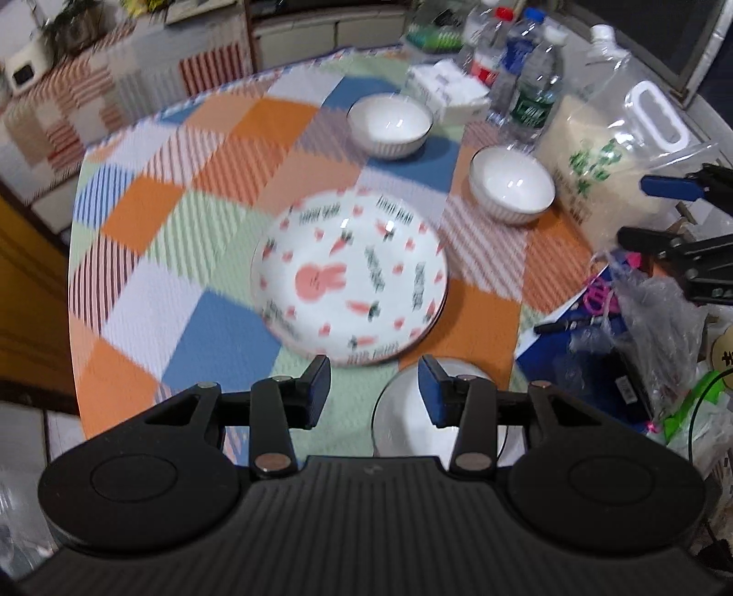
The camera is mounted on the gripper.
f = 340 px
When point (628, 316) and point (240, 143) are compared by distance to the camera, the closer is point (628, 316).
Measured from the camera, point (277, 124) is 0.509 metres away.
Point (423, 53) and point (277, 124) are 0.316 metres apart.
The picture puts point (423, 53) at a depth of 0.550 metres.
Point (571, 67) lies at a distance from point (240, 143) of about 0.514 metres.
In camera coordinates, point (571, 67) has a depth of 0.345 metres.
